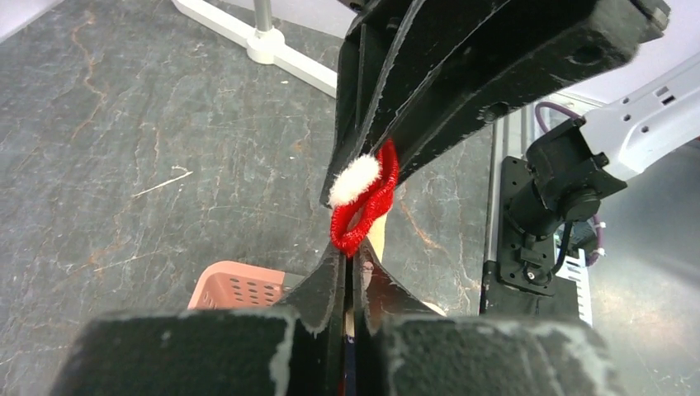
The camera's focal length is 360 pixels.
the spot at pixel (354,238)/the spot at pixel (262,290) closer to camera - the spot at pixel (354,238)
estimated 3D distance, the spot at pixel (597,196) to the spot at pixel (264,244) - 345mm
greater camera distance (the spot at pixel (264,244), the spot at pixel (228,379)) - the spot at pixel (264,244)
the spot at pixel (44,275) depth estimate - 343mm
